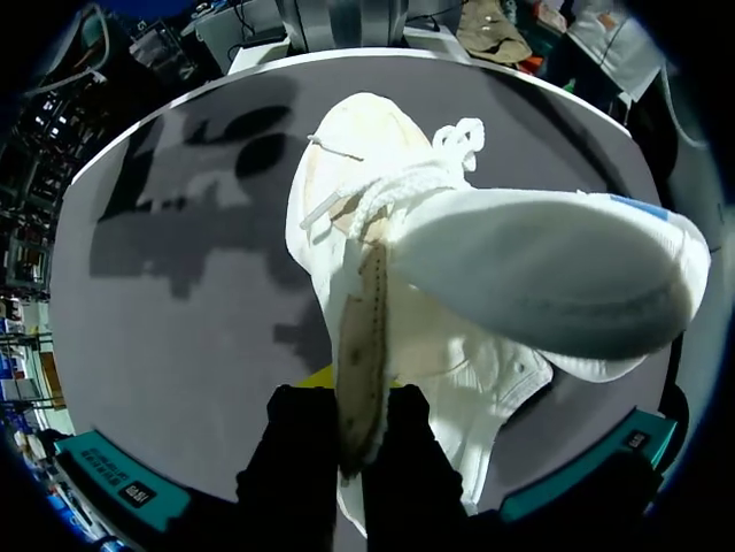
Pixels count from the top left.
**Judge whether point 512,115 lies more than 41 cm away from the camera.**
no

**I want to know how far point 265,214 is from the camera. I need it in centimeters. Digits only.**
21.2

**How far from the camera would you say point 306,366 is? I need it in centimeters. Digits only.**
19.6

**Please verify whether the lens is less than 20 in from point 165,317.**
yes

